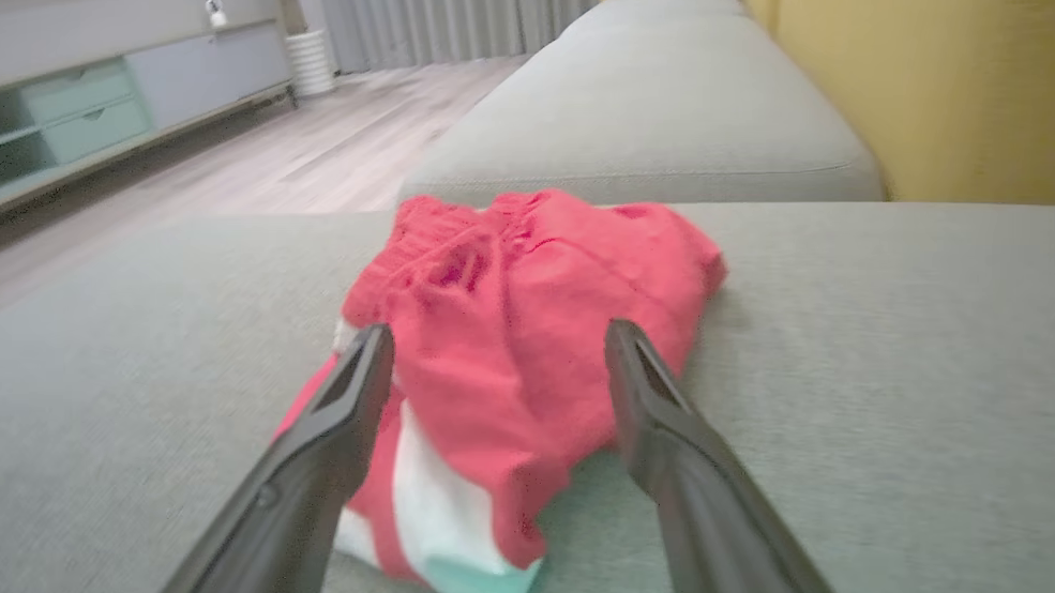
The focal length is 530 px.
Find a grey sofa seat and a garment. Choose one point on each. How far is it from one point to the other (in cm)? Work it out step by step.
Grey sofa seat: pixel (932, 375), depth ~ 20.4 cm
Garment: pixel (498, 284), depth ~ 18.7 cm
Difference across the image ~ 17.5 cm
Depth difference = 20.4 - 18.7 = 1.7 cm
Total distance = sqrt(difference across the image**2 + depth difference**2) = sqrt(17.5**2 + 1.7**2) = 17.6 cm
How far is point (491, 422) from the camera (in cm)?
15.9
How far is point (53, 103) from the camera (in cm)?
186.3
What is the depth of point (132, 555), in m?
0.201
